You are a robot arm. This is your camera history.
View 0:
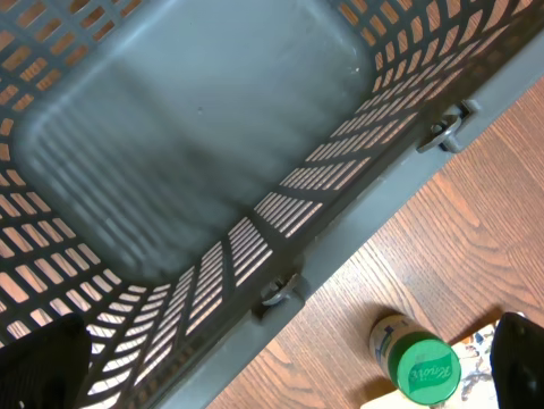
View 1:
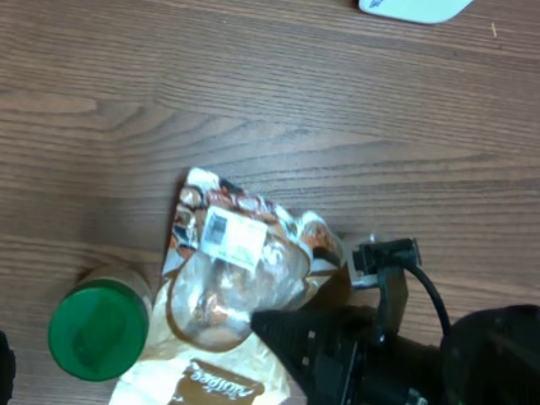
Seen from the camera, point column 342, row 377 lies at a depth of 28.2 centimeters.
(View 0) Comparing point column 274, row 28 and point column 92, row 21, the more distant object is point column 274, row 28.
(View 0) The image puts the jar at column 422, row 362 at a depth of 35.7 centimeters.
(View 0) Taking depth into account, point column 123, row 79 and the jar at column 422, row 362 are 42.0 centimeters apart.
